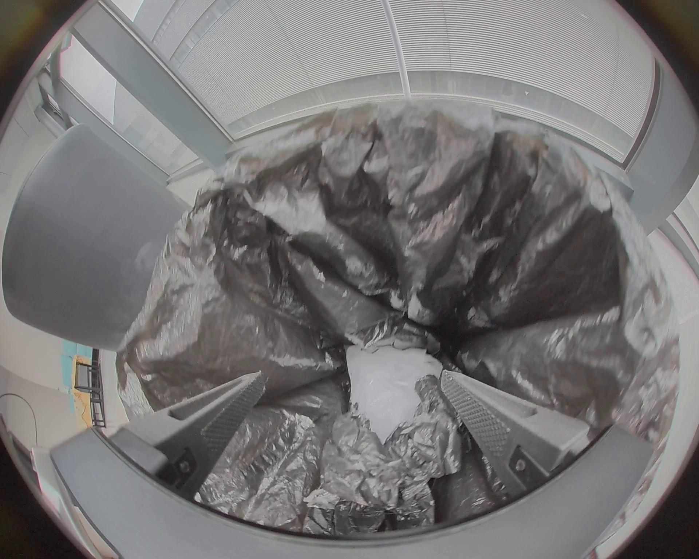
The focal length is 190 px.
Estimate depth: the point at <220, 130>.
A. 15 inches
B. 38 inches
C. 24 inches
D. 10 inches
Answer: C. 24 inches
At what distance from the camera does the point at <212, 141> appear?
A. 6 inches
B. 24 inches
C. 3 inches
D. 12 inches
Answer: B. 24 inches
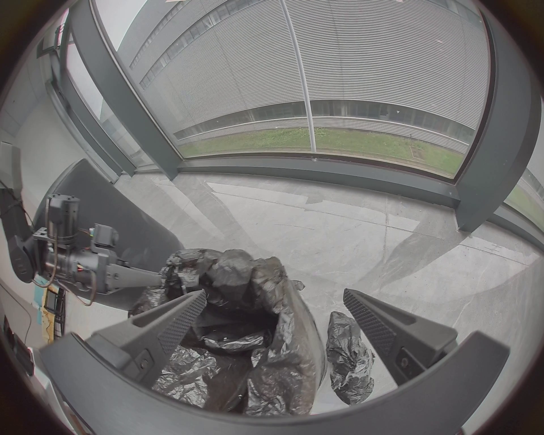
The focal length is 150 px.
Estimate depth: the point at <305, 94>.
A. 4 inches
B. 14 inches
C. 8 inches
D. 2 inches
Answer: B. 14 inches
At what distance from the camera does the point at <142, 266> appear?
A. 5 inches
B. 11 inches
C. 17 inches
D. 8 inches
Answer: B. 11 inches
